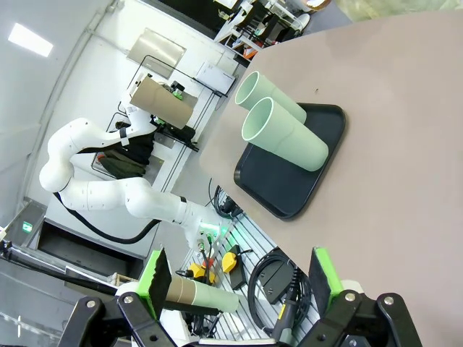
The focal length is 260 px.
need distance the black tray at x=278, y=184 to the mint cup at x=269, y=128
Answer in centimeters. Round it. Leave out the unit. 21
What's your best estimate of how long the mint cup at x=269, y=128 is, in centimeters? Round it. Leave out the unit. 17
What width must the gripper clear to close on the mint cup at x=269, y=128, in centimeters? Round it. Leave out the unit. 7
